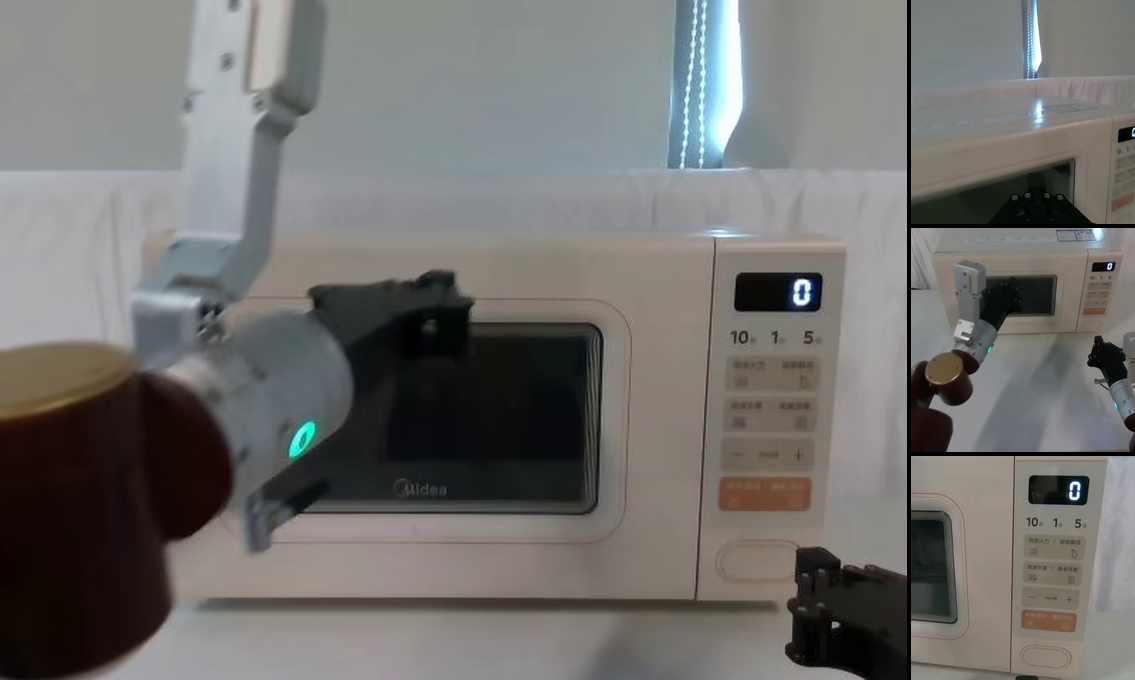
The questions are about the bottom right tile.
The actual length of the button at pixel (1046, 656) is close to fifty-seven millimetres.
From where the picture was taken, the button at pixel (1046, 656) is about two hundred eighty-one millimetres away.
